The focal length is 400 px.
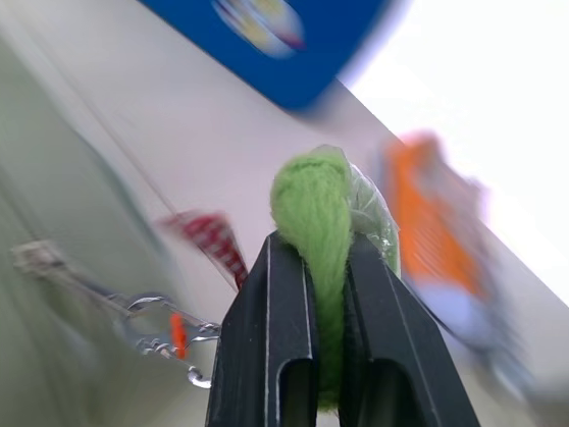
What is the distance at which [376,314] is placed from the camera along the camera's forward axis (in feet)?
0.202

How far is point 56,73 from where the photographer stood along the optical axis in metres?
0.311

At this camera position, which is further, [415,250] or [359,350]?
[415,250]

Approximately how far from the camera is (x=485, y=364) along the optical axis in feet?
1.193

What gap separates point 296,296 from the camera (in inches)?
2.46

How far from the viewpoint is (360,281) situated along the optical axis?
6.6cm

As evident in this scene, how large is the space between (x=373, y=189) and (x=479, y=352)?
0.315 metres

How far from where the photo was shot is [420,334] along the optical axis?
0.062m

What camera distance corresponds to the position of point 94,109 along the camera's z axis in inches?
12.06

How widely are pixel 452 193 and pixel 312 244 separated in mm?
416

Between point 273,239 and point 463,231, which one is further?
point 463,231

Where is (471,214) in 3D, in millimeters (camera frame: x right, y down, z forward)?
(192, 1, 419)

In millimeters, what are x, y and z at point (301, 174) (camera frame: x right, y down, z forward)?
(3, -8, 79)

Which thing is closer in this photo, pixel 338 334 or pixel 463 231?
pixel 338 334

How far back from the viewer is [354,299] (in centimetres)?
6.4

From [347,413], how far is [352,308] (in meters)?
0.018

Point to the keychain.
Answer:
(178, 334)

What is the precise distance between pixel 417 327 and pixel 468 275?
0.359m
